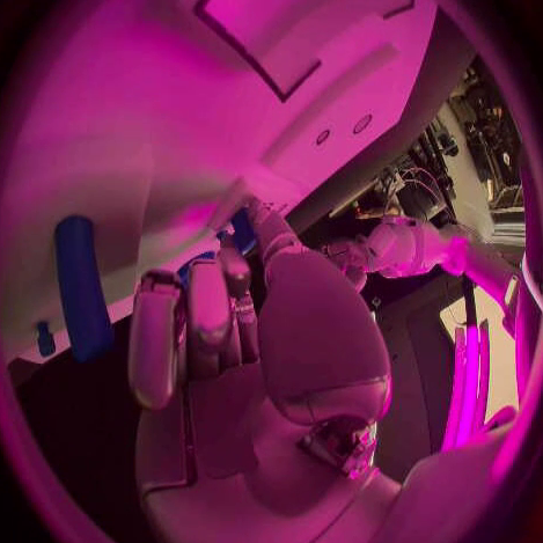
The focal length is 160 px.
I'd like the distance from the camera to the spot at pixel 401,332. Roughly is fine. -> About 1818 mm.
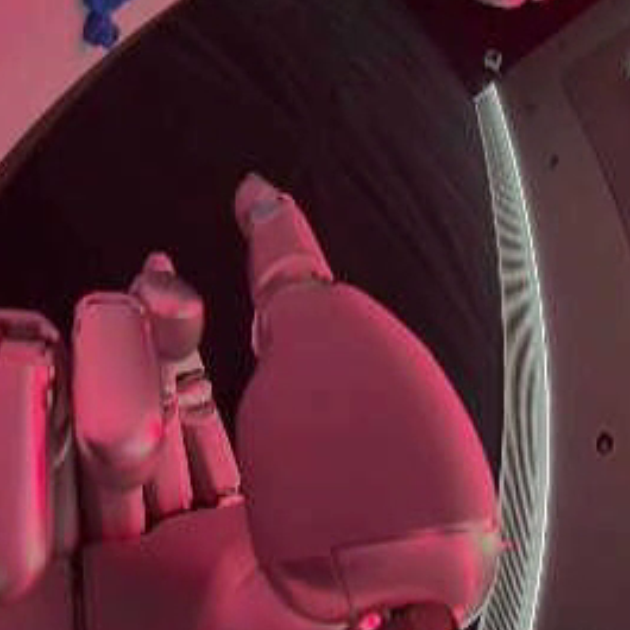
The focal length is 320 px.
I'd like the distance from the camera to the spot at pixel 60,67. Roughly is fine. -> About 143 mm.
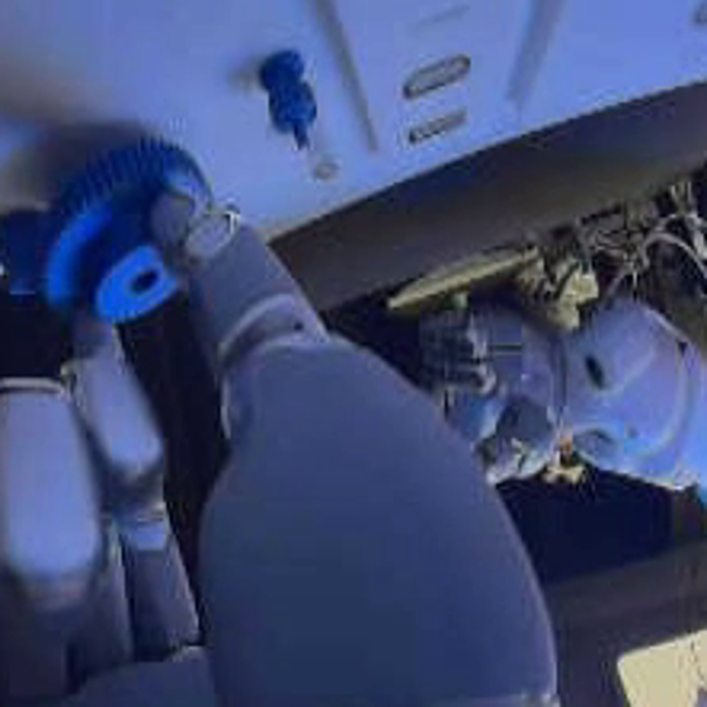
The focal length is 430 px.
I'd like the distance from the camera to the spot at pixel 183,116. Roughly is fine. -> About 120 mm.
